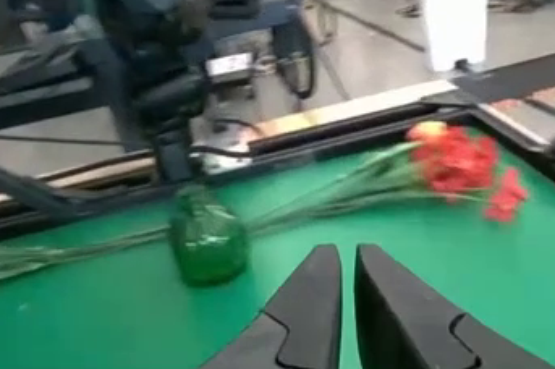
From the fingertips, the distance to the green vase comes to 0.361 m.
